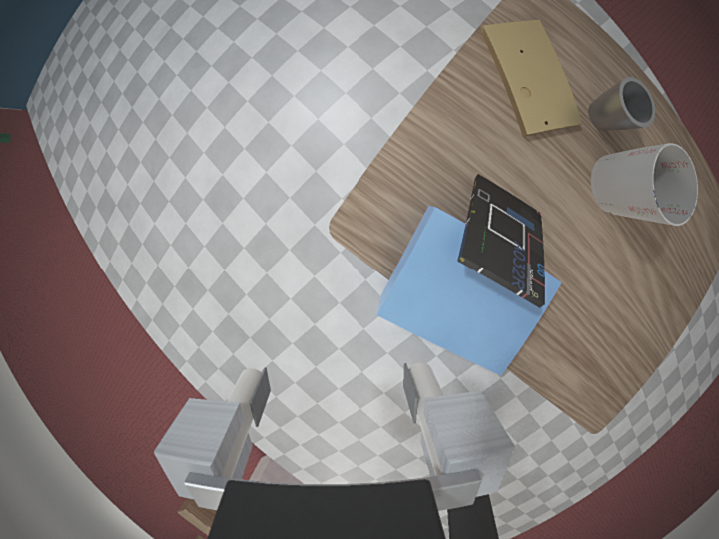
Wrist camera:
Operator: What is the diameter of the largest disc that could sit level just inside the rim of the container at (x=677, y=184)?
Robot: 0.071 m
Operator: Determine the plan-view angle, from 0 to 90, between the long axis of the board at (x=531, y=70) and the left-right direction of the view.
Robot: 72 degrees
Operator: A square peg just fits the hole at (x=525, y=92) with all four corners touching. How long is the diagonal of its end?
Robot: 0.013 m
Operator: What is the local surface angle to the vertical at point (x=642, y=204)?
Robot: 1 degree
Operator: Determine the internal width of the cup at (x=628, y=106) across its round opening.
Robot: 0.043 m
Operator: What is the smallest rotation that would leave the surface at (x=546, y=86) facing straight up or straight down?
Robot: 0 degrees
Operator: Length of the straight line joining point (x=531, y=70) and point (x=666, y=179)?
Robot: 0.185 m
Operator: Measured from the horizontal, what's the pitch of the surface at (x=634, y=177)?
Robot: 89 degrees
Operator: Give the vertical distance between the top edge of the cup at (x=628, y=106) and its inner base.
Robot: 0.071 m
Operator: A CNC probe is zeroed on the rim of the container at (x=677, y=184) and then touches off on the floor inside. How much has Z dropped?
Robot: 0.100 m
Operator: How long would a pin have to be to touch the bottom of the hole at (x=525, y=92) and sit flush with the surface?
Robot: 0.003 m
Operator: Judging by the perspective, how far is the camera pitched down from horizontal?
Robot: 75 degrees
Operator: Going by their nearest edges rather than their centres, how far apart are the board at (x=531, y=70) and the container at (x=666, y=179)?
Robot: 0.045 m
